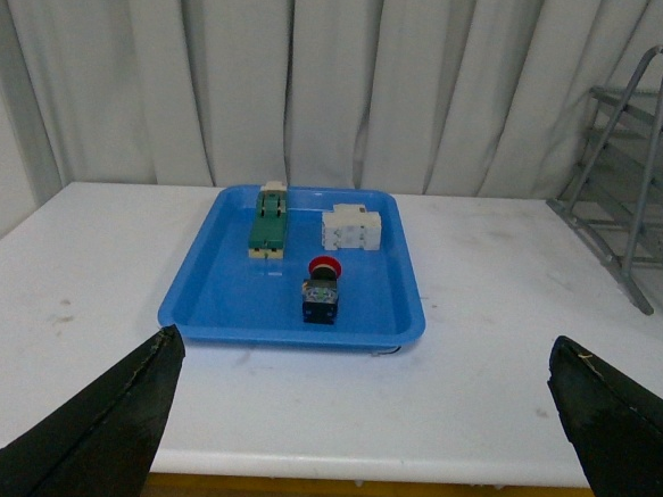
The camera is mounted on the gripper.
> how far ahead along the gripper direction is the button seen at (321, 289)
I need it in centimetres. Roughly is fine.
31
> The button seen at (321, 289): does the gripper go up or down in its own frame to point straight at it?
down
